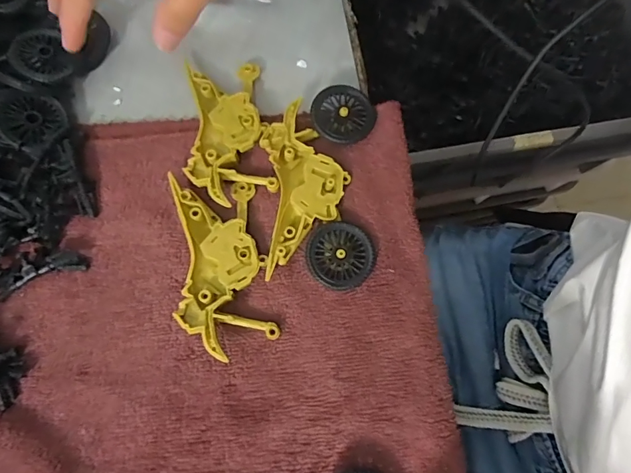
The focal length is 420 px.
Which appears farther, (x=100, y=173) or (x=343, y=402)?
(x=100, y=173)

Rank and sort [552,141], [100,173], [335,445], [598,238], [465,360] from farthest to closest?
[552,141] > [465,360] > [598,238] > [100,173] > [335,445]

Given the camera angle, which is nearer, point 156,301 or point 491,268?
point 156,301

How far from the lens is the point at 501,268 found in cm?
40.1

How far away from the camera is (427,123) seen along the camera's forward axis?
19.62 inches

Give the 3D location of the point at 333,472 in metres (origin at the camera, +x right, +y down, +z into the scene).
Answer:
(0.009, 0.120, 0.212)

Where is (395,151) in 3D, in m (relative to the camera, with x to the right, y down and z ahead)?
(0.048, -0.051, 0.251)

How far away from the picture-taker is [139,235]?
243 mm

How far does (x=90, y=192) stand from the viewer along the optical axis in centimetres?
24.8

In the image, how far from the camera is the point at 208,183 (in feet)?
0.78

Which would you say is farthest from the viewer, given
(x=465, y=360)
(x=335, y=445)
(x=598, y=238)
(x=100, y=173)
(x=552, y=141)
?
(x=552, y=141)

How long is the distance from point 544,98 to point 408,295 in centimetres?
38.0

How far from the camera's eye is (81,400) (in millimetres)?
218

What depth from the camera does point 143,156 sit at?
10.11 inches

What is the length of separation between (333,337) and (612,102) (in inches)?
19.64

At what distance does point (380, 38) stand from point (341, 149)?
0.35m

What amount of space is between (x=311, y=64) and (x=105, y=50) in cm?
13.5

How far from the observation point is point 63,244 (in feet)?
0.79

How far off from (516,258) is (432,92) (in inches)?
9.38

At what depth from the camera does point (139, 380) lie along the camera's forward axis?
0.727 ft

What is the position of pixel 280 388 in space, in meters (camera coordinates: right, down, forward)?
(-0.019, 0.081, 0.223)

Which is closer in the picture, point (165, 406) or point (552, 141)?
point (165, 406)

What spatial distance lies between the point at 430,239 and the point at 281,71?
0.28 m
